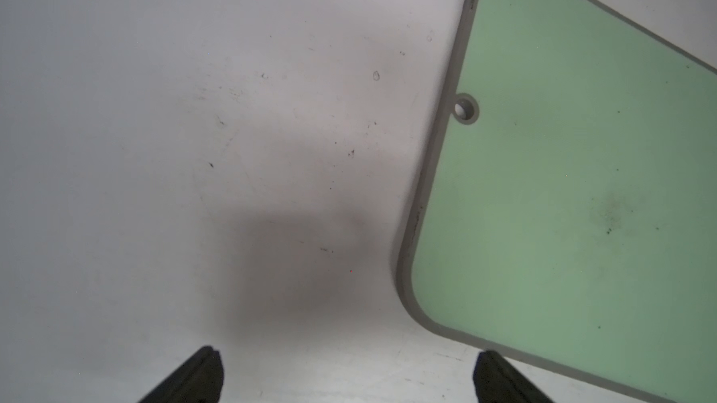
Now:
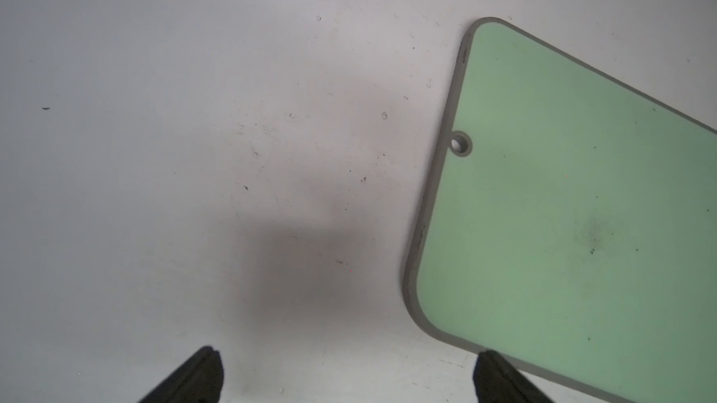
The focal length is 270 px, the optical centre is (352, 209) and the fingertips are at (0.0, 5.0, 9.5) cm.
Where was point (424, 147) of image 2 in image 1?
[423, 113]
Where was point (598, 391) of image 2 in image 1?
[604, 380]
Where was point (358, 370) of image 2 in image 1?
[346, 368]
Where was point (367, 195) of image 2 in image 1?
[355, 171]
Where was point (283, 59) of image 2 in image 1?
[253, 5]
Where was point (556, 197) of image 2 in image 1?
[571, 170]
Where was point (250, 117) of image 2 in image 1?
[213, 78]
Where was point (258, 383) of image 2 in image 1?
[236, 387]
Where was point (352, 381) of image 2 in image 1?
[339, 380]
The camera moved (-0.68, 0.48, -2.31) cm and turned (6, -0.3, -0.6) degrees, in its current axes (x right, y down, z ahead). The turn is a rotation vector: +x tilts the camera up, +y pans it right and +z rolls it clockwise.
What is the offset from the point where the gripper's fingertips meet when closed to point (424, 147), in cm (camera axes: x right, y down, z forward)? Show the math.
Match in image 1: (423, 113)
Lens distortion: small
With the camera's turn undone = (423, 113) rotated by (-6, 0.3, 0.6) degrees = (423, 144)
Shift in y = 144 - 147 = -3 px, too small to triangulate
Estimated depth ≈ 18.9 cm
Right of the camera ≈ 5.0 cm
Down from the camera ≈ -4.0 cm
From the fingertips = (right, down, depth) - fingertips = (5.0, -4.0, 18.9) - (0.0, 5.0, 9.5) = (5.0, -9.0, 9.4) cm
Between the fingers? no
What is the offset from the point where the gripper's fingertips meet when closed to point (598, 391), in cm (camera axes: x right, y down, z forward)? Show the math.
Match in image 1: (604, 380)
Lens distortion: small
With the camera's turn undone = (604, 380) rotated by (-6, 0.3, 0.6) degrees = (624, 427)
Shift in y = 427 - 391 = 36 px
Pixels from centre = 427 - 209 = 218 px
Depth = (focal length · move down - pixels from centre · move ahead) / shift = (270 · 0.48 - 218 · (-2.31)) / 36 = (129.6 - (-503.58)) / 36 = 633.18 / 36 = 17.6 cm
Right of the camera ≈ 16.1 cm
Down from the camera ≈ 11.2 cm
From the fingertips = (right, down, depth) - fingertips = (16.1, 11.2, 17.6) - (0.0, 5.0, 9.5) = (16.1, 6.2, 8.1) cm
Between the fingers? no
